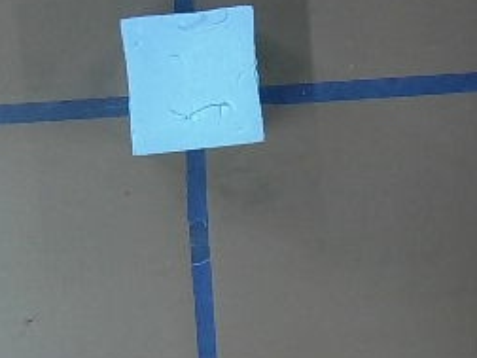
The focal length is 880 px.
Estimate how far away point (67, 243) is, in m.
0.461
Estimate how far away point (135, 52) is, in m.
0.389
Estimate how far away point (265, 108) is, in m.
0.452
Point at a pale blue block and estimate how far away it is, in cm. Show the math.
Location: (190, 61)
Edges: (186, 13), (199, 149)
Apparent span = √((199 − 186)² + (149 − 13)²) = 137 px
Actual span ≈ 6.0 cm
Depth = focal length × actual span / apparent span = 880 × 6.0 / 137 = 38.5 cm
